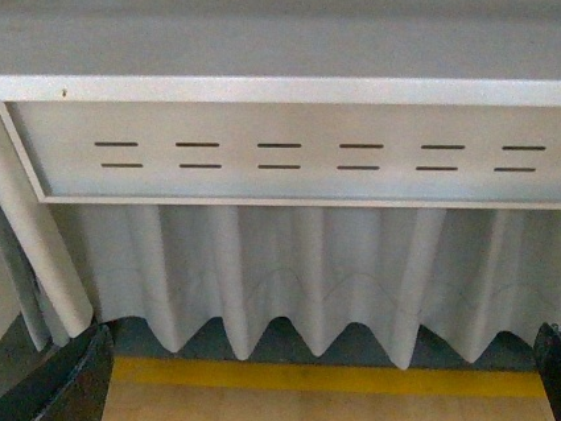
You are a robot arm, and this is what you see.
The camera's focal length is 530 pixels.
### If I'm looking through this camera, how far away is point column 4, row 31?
The depth is 17.0 inches.

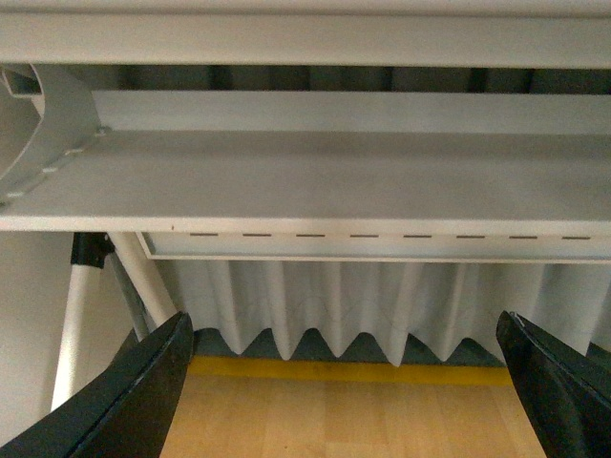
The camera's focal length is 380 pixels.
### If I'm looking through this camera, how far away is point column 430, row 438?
The depth is 27.7 inches.

